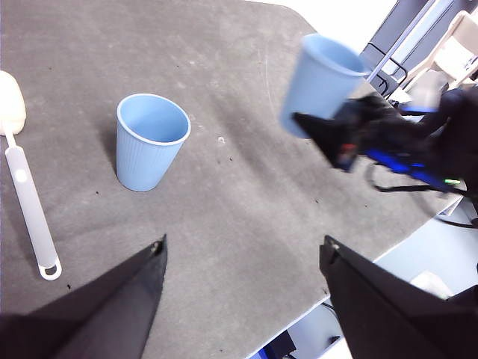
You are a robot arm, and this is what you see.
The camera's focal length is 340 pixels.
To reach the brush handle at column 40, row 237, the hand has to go left.
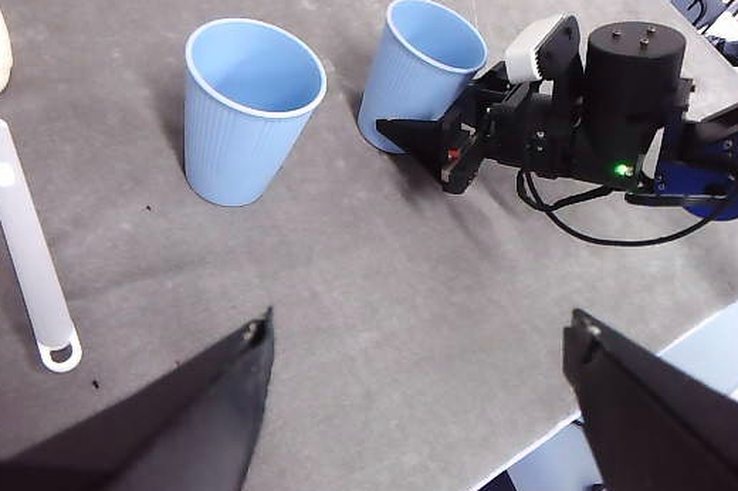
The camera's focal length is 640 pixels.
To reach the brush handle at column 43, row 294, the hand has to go left.
